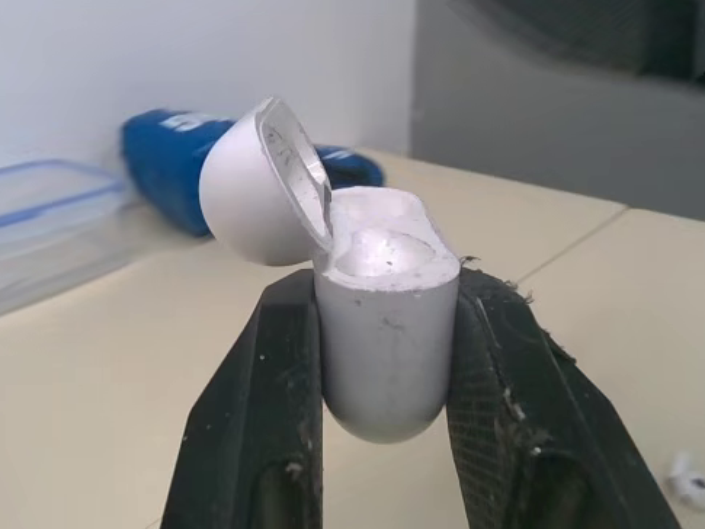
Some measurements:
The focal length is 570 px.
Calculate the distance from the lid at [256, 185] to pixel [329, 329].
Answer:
2.3 centimetres
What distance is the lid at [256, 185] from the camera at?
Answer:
7.0 centimetres
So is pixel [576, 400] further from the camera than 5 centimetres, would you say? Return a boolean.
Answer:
True
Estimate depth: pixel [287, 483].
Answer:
5.9 centimetres
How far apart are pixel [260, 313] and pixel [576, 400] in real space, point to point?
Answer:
4.1 centimetres
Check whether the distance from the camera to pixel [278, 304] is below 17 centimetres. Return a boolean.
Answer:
True
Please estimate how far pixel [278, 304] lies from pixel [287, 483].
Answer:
2.6 centimetres
